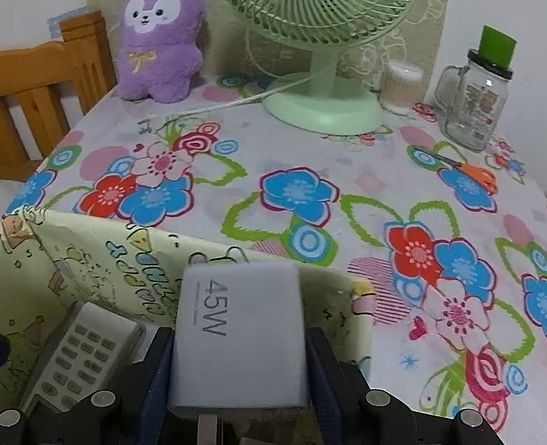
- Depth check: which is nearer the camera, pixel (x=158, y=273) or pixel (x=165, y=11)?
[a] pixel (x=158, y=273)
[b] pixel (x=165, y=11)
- a
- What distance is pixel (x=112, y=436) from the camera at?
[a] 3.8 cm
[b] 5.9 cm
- b
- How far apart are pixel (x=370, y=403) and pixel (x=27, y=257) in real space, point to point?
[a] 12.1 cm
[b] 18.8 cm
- b
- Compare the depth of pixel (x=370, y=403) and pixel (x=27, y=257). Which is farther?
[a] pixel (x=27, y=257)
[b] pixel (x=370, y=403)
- a
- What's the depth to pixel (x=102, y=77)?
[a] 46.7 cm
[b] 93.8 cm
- a
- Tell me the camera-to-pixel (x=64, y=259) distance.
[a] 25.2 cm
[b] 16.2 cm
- b
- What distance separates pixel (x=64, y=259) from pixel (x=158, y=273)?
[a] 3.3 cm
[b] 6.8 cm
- b
